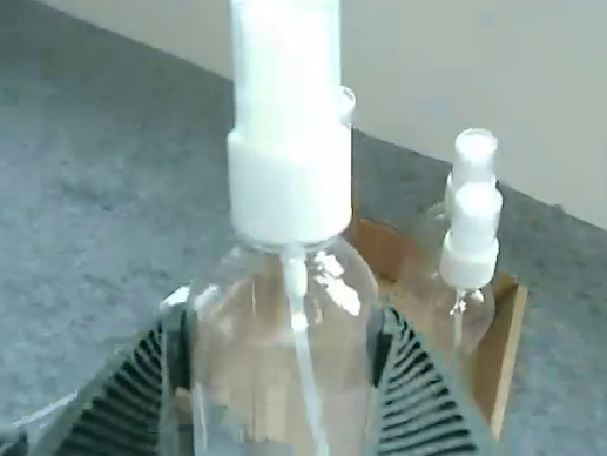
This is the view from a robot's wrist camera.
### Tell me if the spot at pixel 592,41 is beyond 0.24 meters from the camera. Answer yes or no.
Yes.

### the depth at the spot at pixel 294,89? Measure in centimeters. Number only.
8.5

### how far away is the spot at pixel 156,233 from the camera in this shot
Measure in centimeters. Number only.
36.5

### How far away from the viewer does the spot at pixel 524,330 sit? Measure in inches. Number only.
13.6

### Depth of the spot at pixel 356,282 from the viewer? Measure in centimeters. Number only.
10.9

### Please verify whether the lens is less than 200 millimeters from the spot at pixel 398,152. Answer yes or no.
No.

